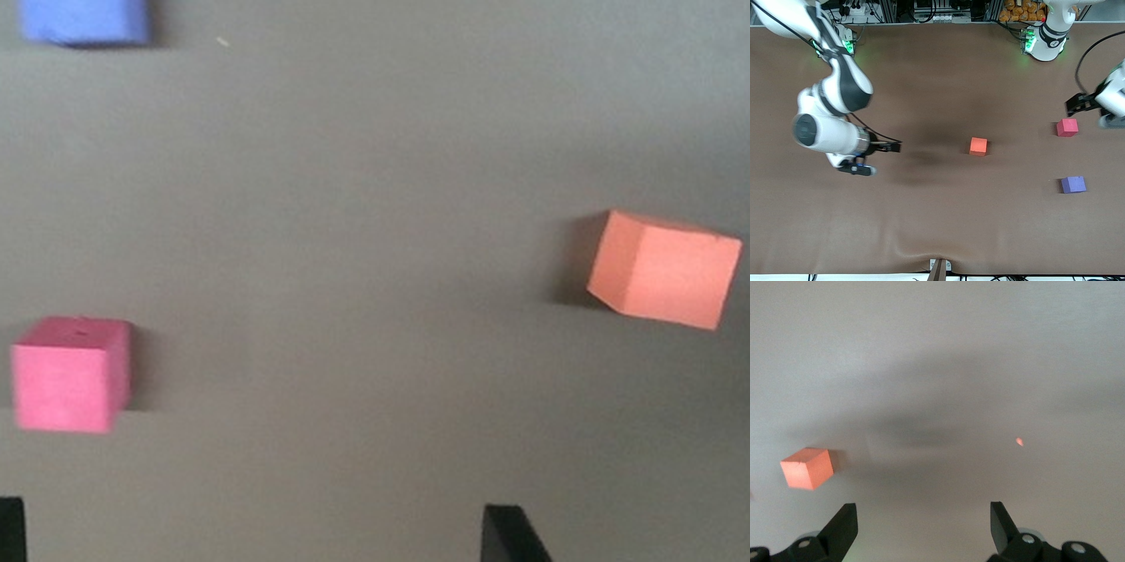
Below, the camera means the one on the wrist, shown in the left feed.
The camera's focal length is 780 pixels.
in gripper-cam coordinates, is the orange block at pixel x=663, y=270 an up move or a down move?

up

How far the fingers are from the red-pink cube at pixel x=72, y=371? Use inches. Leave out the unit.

14.3

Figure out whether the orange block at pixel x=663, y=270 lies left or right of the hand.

right

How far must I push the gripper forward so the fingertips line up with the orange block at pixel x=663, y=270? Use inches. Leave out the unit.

12.6

